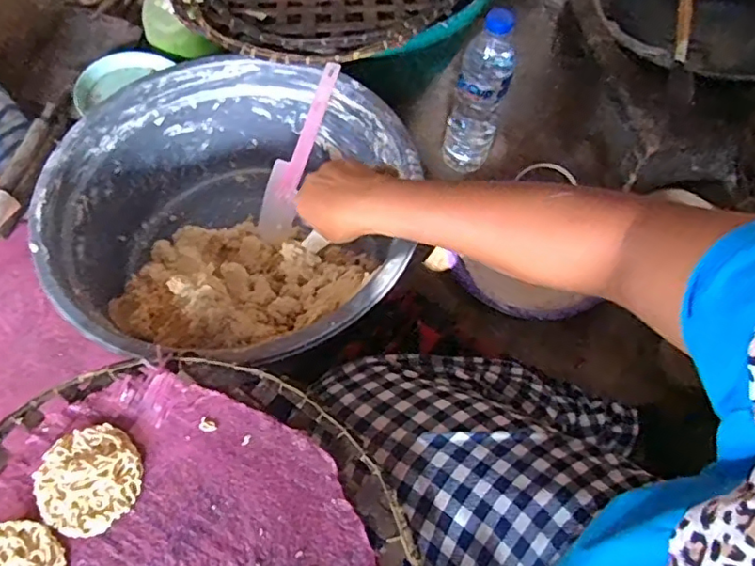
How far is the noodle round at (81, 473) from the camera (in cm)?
43.1
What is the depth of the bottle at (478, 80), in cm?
74.9
